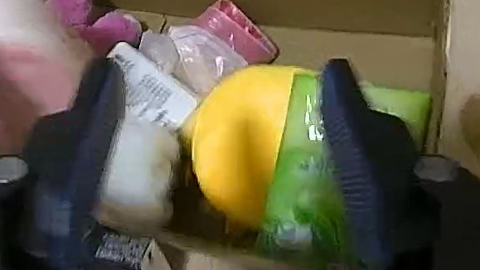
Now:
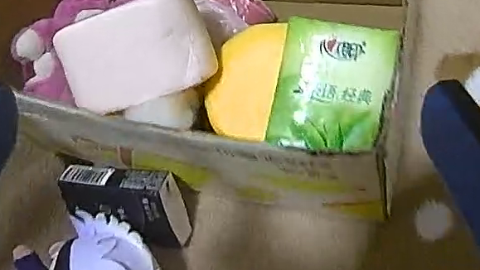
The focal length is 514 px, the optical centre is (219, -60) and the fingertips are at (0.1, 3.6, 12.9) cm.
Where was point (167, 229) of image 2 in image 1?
out of view
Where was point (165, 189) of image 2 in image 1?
[147, 259]
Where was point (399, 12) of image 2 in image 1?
[425, 48]
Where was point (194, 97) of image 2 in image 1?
[176, 150]
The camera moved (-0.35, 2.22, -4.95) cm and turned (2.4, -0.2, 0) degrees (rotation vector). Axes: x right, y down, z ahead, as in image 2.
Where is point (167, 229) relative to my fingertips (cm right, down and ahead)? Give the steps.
Same point in image 1: out of view, so can't triangulate
Depth ≈ 23.4 cm
Right of the camera ≈ -2.7 cm
Down from the camera ≈ 14.9 cm
From the fingertips = (right, down, depth) − fingertips = (-2.7, 14.9, 23.4) − (0.1, 3.6, 12.9) = (-2.8, 11.3, 10.5) cm
Between the fingers? no
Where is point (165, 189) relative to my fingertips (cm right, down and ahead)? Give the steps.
Same point in image 1: (147, 259)
Lens distortion: too large to triangulate
Depth ≈ 23.5 cm
Right of the camera ≈ -2.7 cm
Down from the camera ≈ 12.5 cm
From the fingertips = (right, down, depth) − fingertips = (-2.7, 12.5, 23.5) − (0.1, 3.6, 12.9) = (-2.8, 8.9, 10.6) cm
Between the fingers? no
